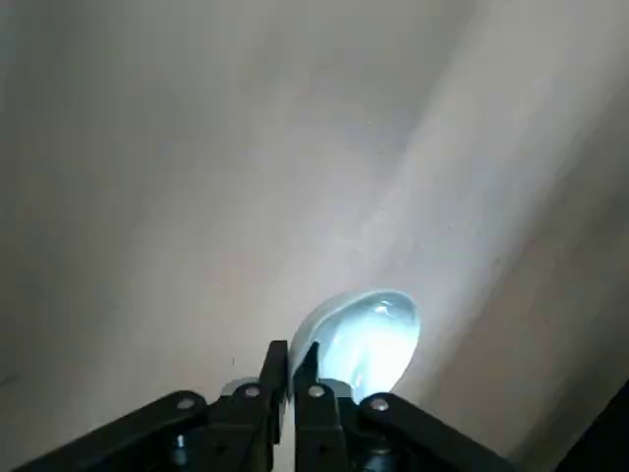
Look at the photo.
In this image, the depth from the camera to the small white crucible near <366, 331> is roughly 15.1 cm.
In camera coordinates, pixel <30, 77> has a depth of 25.4 cm.
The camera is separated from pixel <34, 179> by 27.9 cm.
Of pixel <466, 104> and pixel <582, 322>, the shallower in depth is pixel <466, 104>.
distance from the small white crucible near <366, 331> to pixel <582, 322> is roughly 77.8 cm
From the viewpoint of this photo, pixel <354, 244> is 42.6 cm away.
